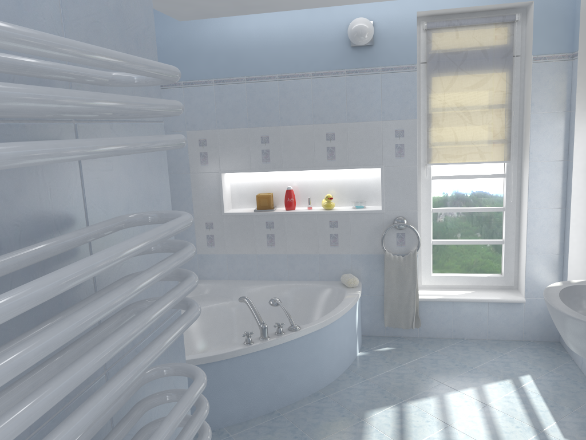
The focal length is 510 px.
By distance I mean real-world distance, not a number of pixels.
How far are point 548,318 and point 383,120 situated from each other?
190 centimetres

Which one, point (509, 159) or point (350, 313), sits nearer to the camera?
point (350, 313)

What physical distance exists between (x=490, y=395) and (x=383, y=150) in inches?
70.1

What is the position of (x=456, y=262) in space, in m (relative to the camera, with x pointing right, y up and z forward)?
(1.29, -0.33, 3.99)

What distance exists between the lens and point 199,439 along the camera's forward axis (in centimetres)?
67

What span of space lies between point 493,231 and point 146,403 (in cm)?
364

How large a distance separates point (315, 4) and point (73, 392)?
301cm

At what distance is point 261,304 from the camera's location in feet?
12.8

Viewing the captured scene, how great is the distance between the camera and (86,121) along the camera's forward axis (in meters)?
0.65

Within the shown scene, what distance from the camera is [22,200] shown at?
54 cm

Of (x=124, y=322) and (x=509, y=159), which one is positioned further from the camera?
(x=509, y=159)

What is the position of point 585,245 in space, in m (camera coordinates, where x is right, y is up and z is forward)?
(2.02, -0.18, 3.50)

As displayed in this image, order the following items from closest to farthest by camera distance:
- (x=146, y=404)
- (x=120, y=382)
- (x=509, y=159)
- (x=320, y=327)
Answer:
(x=120, y=382)
(x=146, y=404)
(x=320, y=327)
(x=509, y=159)

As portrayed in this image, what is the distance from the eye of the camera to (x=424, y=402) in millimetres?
3029

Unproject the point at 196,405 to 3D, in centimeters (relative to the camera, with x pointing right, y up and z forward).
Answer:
(-13, -25, 69)

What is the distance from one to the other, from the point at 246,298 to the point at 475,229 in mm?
1928

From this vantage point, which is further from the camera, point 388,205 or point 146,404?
point 388,205

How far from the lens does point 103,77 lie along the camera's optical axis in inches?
23.9

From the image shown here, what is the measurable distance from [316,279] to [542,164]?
1.84 metres

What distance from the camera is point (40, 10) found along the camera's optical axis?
57 centimetres

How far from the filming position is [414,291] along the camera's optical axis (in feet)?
12.5

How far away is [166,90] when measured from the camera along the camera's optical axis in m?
3.98

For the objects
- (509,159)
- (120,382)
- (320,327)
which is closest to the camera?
(120,382)
